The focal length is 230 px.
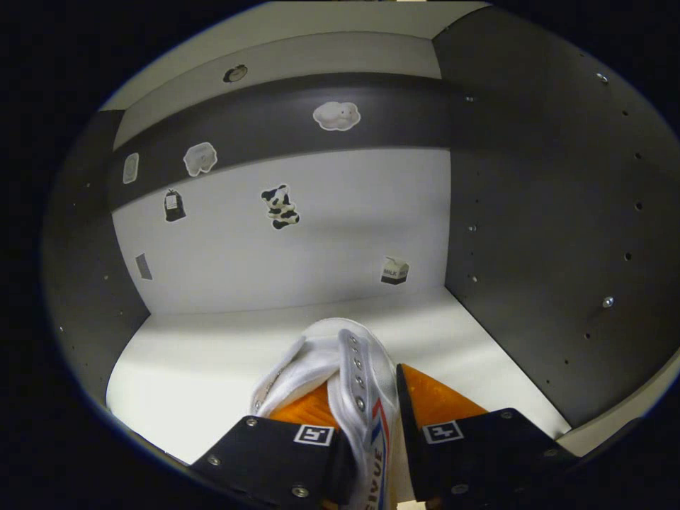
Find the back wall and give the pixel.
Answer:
(280,205)

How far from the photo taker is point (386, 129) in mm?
211

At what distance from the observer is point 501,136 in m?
0.126

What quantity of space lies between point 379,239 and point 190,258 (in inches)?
10.06

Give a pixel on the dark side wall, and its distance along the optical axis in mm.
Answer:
(556,227), 96 mm

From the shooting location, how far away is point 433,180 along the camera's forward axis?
238mm

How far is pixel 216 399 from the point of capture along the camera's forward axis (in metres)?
0.152

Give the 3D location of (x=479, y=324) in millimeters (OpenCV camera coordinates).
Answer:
(156, 90, 211)

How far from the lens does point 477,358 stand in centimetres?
16.5

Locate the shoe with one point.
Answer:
(343, 355)

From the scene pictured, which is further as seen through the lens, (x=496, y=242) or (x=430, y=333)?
(x=430, y=333)

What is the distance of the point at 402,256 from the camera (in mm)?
279

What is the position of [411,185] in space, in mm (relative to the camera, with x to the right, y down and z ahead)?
(80, -91, 241)

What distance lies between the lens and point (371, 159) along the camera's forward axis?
22.7 centimetres

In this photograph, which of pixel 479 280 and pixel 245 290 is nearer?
pixel 479 280

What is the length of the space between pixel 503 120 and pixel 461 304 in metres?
0.245

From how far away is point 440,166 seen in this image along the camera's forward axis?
230 millimetres

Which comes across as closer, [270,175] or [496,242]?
[496,242]

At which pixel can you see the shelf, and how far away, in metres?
(217, 361), 0.207 metres

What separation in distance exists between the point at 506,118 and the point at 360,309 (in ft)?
0.946

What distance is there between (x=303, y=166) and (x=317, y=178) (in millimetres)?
23
